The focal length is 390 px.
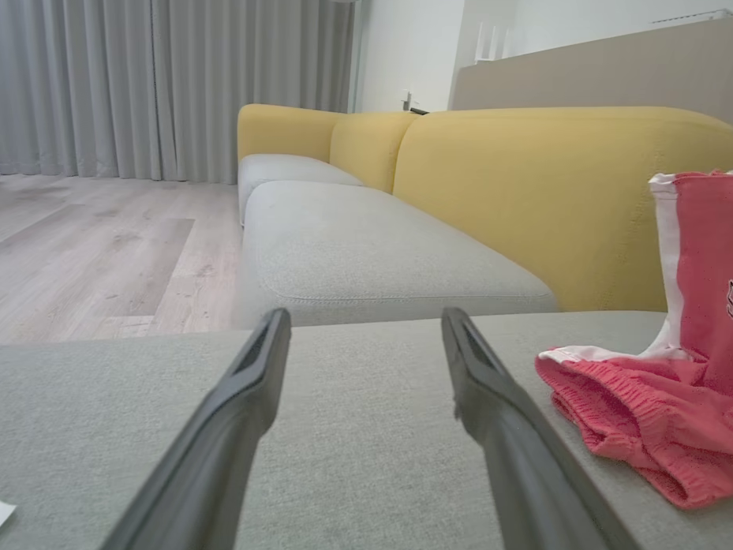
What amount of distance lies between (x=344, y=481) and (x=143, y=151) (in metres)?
3.638

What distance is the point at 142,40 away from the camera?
2911mm

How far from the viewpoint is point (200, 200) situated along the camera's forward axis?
8.694 feet

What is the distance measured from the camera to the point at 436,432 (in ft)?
0.841

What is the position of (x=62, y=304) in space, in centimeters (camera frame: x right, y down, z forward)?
(-91.3, 8.7, 112.6)

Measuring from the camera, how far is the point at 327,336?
0.390 meters

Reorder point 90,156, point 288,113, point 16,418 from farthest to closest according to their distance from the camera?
point 90,156 → point 288,113 → point 16,418

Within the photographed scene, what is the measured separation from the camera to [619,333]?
465 mm

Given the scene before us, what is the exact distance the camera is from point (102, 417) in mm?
242

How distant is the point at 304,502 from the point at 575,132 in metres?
0.857

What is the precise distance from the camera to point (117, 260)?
148.3 centimetres

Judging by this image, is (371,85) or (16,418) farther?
(371,85)

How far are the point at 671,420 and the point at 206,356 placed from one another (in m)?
0.340

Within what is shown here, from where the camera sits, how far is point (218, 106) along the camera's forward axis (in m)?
3.223

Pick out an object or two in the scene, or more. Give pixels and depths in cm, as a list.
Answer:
- floor (16,241): 156.4 cm

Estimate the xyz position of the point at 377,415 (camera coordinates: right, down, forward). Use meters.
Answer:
(0.008, 0.099, 0.267)

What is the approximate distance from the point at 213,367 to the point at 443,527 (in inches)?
8.27

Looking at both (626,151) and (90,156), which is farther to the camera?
(90,156)
